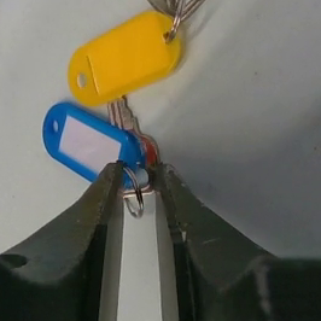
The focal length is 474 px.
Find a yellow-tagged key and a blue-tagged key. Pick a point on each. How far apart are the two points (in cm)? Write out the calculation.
Yellow-tagged key: pixel (126, 59), depth ≈ 15.6 cm
Blue-tagged key: pixel (90, 144), depth ≈ 17.0 cm
Offset across the image ≈ 3.2 cm
Depth offset = 17.0 − 15.6 = 1.4 cm
Total distance = √(offset across the image² + depth offset²) = √(3.2² + 1.4²) = 3.5 cm
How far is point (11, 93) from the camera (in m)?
0.20
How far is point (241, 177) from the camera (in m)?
0.14
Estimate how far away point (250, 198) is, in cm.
13.8
